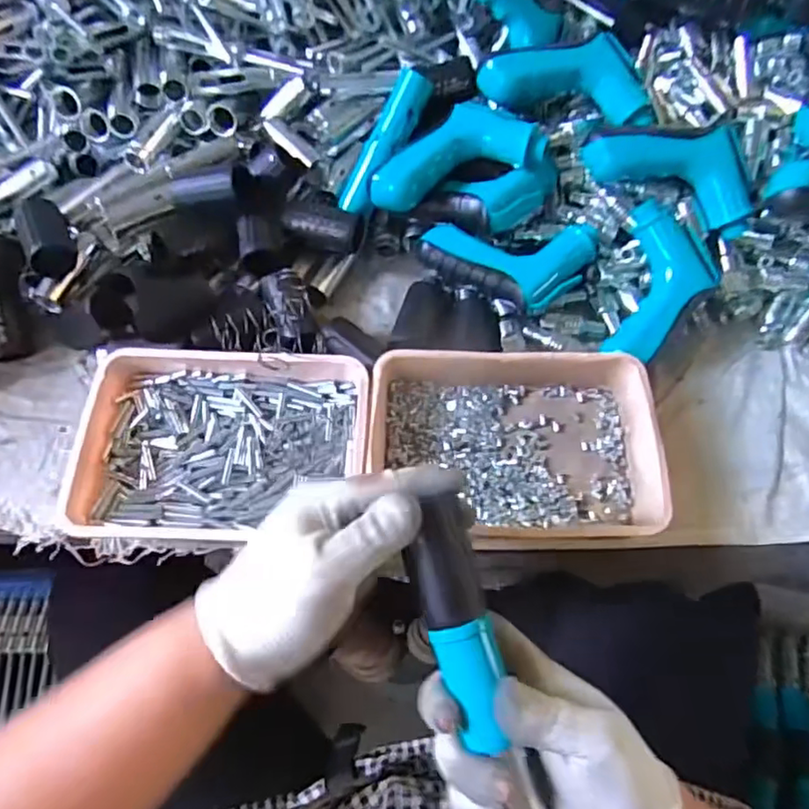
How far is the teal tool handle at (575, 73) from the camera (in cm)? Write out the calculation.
Endpoints: (477, 70), (649, 99)
Real span: about 14.1 cm
Span in pixels = sqrt((649 - 477)^2 + (99 - 70)^2) = 174 px
Focal length: about 600 px
Distance from the camera = focal length * real span / span in pixels = 600 * 14.1 / 174 = 48.6 cm
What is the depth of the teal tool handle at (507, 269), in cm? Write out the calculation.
Endpoints: (418, 255), (596, 256)
Real span: about 14.4 cm
Span in pixels = sqrt((596 - 418)^2 + (256 - 255)^2) = 178 px
Distance from the camera = focal length * real span / span in pixels = 600 * 14.4 / 178 = 48.5 cm
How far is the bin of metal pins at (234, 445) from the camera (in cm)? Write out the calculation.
Endpoints: (72, 447), (366, 457)
Real span: about 21.1 cm
Span in pixels = sqrt((366 - 72)^2 + (457 - 447)^2) = 294 px
Distance from the camera = focal length * real span / span in pixels = 600 * 21.1 / 294 = 43.1 cm
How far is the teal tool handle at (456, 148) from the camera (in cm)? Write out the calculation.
Endpoints: (369, 195), (538, 128)
Real span: about 14.4 cm
Span in pixels = sqrt((538 - 369)^2 + (195 - 128)^2) = 182 px
Distance from the camera = focal length * real span / span in pixels = 600 * 14.4 / 182 = 47.5 cm
